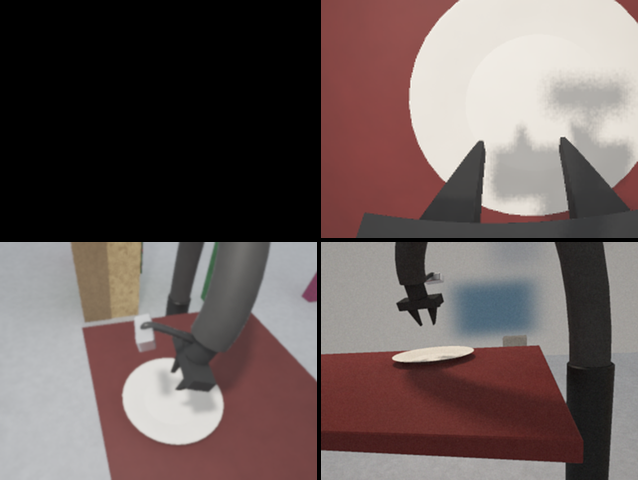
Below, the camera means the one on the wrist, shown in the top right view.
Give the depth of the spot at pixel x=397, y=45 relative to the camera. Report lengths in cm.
around 24.1 cm
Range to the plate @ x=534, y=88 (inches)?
around 9.3 in
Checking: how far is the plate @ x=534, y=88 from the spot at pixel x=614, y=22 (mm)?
around 98 mm
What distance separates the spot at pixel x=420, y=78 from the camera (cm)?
around 23.1 cm
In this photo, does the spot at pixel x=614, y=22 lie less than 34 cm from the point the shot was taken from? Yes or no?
yes
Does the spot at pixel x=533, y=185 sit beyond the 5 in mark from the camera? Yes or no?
yes
